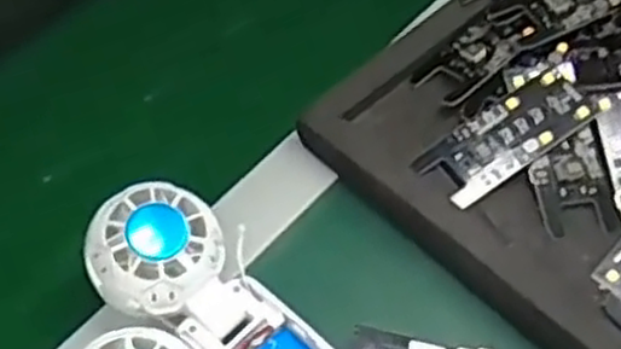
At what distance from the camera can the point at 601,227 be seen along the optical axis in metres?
0.462

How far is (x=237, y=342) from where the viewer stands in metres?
0.406

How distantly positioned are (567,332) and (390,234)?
10.7 cm

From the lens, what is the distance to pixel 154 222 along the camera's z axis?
1.330ft

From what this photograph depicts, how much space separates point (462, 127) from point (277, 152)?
0.104 meters

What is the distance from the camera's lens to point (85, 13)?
0.536 meters

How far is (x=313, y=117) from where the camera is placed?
1.605 ft

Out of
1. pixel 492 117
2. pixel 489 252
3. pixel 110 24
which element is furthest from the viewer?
pixel 110 24

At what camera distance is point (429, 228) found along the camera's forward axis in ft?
1.473

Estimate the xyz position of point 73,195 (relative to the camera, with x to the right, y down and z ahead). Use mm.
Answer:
(-134, 12, 498)

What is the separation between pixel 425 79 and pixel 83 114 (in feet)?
0.656

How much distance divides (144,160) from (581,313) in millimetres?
260

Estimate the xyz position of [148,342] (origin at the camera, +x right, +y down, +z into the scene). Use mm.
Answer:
(-69, 71, 371)

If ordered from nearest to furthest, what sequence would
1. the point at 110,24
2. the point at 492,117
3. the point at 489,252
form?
the point at 489,252
the point at 492,117
the point at 110,24

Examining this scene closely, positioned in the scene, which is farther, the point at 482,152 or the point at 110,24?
the point at 110,24

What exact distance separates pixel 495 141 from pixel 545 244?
0.204ft

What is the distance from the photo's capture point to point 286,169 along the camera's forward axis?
501 mm

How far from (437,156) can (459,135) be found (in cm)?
1.7

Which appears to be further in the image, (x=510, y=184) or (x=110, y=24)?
(x=110, y=24)

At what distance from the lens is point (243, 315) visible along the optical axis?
41.4 centimetres

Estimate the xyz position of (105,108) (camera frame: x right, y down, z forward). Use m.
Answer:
(-0.121, -0.039, 0.522)

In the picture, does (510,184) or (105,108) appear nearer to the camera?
(510,184)

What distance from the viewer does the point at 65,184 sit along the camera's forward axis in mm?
499
